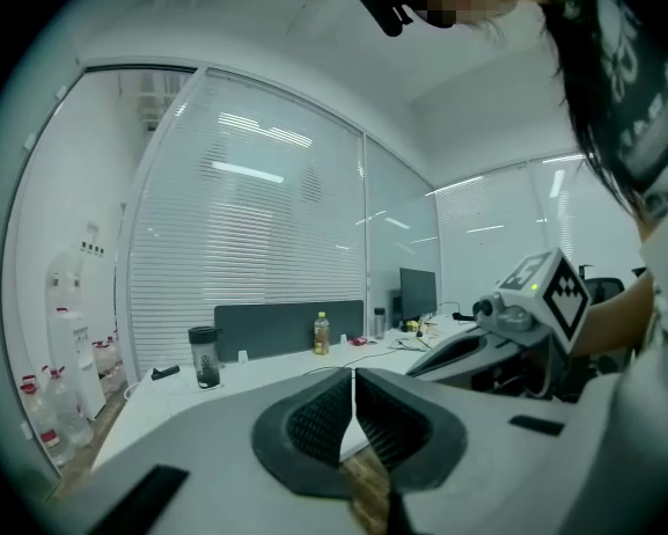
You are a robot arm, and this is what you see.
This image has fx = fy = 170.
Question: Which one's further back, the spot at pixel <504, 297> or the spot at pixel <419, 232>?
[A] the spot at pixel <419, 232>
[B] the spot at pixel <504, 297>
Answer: A

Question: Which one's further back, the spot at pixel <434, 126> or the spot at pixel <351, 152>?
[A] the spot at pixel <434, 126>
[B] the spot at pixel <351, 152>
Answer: A

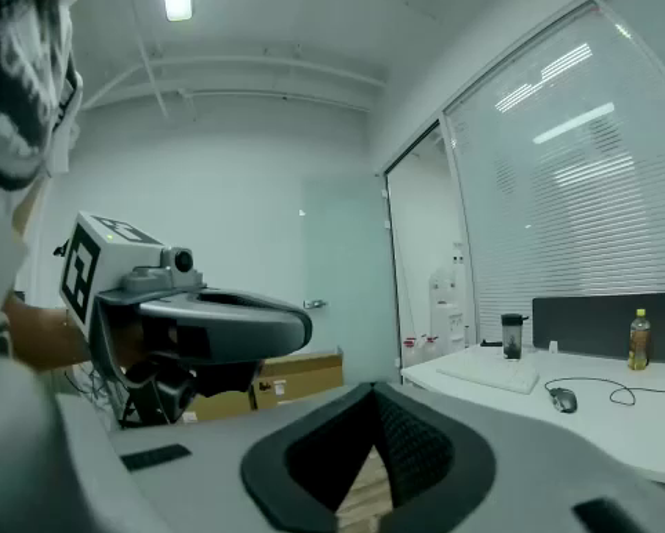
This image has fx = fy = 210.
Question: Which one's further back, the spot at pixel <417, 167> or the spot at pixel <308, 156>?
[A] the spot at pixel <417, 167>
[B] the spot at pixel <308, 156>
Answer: A

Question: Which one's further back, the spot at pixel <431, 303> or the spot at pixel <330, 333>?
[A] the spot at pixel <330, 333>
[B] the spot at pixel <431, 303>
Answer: B

